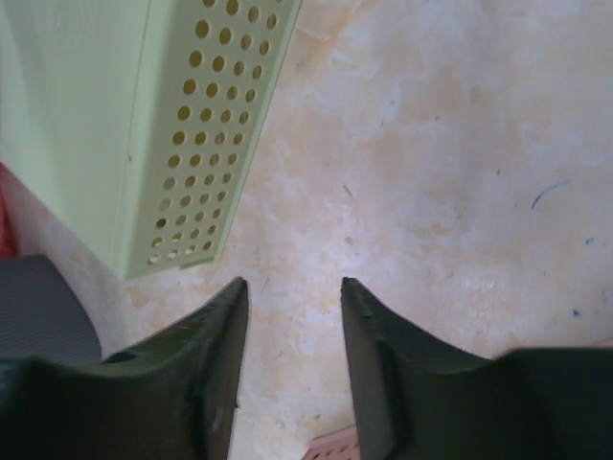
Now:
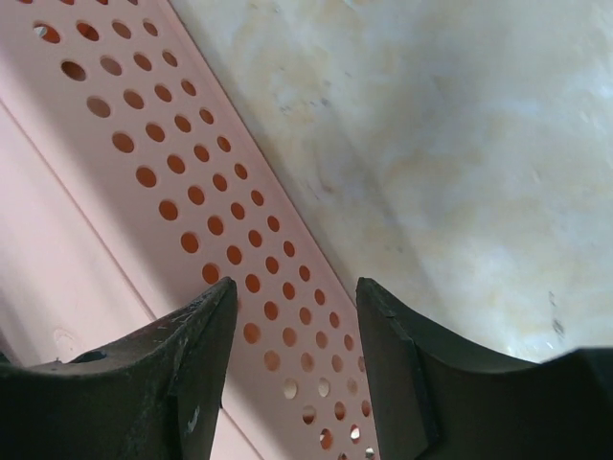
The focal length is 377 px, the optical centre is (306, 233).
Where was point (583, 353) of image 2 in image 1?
on the gripper
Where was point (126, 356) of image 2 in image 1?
on the gripper
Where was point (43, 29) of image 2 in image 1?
out of view
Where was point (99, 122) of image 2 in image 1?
out of view
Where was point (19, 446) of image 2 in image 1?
on the gripper
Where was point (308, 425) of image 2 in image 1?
out of view
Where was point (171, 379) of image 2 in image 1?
on the gripper
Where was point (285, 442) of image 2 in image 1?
out of view
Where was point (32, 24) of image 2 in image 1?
out of view
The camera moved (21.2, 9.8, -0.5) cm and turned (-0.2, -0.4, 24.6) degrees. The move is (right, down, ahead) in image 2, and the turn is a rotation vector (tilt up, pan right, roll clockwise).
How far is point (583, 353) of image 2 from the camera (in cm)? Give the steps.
In image 1: it moves with the camera, so can't triangulate
Depth ≈ 3.6 cm
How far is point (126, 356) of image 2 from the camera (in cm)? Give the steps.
In image 1: it moves with the camera, so can't triangulate
Depth ≈ 7.4 cm
